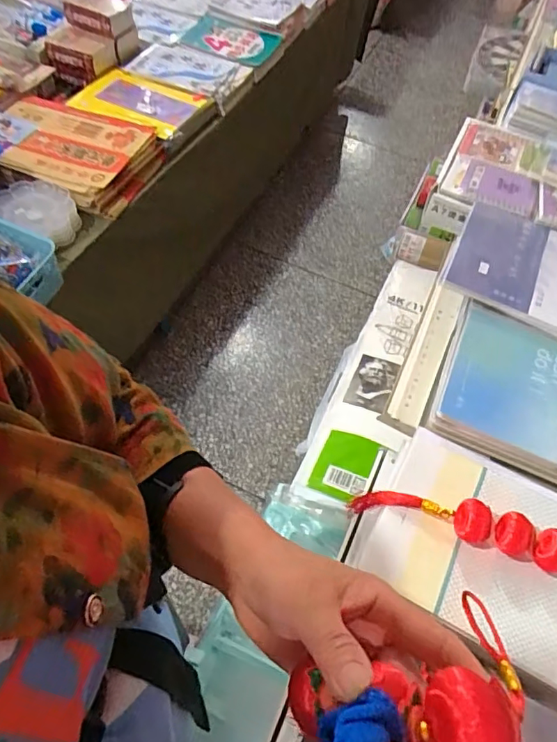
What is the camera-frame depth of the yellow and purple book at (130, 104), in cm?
133.3
